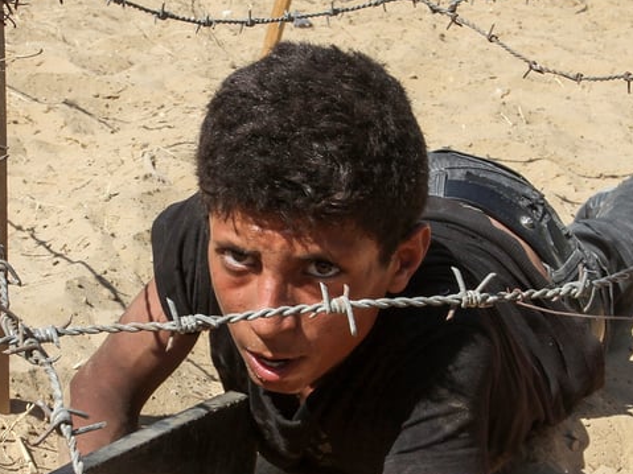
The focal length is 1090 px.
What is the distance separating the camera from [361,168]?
184 centimetres

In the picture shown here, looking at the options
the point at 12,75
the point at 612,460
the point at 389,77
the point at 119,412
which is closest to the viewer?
the point at 389,77

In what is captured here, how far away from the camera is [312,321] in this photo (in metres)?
1.90

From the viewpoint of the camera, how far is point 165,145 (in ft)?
15.4

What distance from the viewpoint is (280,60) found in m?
2.00

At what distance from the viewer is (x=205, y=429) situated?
240 cm

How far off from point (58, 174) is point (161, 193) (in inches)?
19.9

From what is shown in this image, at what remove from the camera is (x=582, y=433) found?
322 centimetres

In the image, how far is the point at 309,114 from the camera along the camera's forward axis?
1864 mm

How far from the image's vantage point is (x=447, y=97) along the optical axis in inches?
215

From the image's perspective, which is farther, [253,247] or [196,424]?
[196,424]

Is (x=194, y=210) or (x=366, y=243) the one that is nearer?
(x=366, y=243)

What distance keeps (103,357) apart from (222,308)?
0.59m

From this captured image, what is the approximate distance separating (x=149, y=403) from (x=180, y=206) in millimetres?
952

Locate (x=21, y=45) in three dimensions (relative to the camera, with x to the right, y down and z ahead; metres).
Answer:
(-1.47, -0.94, 5.52)

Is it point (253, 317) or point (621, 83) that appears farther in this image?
point (621, 83)

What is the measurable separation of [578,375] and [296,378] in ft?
3.48

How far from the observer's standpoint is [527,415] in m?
2.45

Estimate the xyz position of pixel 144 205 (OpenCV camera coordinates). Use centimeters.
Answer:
(-64, -12, 410)

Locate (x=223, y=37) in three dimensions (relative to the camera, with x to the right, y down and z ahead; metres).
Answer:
(-0.51, -1.08, 6.08)

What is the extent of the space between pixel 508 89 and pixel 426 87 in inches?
15.9

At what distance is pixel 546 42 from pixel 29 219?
3.42 metres

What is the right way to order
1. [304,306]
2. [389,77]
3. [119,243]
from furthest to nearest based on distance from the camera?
[119,243]
[389,77]
[304,306]
